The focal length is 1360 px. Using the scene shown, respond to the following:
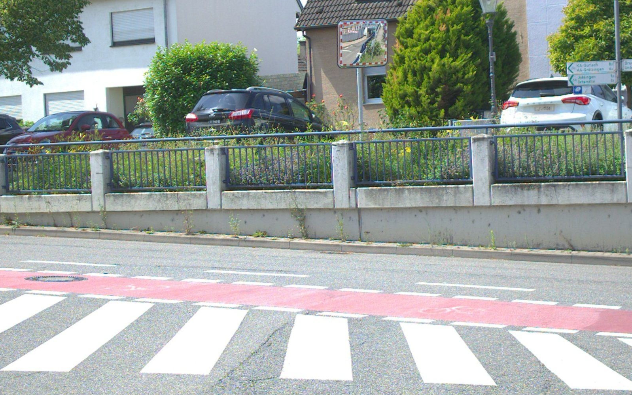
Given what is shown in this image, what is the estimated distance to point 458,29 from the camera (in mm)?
38864

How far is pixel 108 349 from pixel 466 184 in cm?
1322

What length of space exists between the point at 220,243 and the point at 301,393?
51.4ft

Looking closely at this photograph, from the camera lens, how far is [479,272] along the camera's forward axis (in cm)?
1943

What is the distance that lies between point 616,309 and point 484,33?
81.2ft

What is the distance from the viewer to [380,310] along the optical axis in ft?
46.6

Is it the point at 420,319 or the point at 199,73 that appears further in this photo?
the point at 199,73

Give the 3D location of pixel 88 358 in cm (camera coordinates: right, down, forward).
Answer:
(-173, 122, 1031)

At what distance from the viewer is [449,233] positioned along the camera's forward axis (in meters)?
23.2

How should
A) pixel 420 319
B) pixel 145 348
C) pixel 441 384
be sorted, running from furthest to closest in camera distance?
pixel 420 319 > pixel 145 348 > pixel 441 384

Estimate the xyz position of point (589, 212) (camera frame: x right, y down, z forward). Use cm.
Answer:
(449, 24, 2223)

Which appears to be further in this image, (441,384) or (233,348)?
(233,348)

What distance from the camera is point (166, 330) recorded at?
40.0 ft

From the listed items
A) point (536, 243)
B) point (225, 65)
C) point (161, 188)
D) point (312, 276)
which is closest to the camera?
point (312, 276)

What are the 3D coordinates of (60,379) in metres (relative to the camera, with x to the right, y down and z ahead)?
(-1.77, 1.25, 9.38)

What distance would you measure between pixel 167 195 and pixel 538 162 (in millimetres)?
7110

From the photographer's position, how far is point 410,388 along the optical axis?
934 cm

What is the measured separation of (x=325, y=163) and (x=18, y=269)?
309 inches

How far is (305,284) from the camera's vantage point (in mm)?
16587

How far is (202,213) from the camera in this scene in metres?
25.2

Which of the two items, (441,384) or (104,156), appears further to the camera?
(104,156)

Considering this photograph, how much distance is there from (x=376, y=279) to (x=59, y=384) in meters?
9.08

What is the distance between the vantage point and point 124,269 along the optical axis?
18.4m
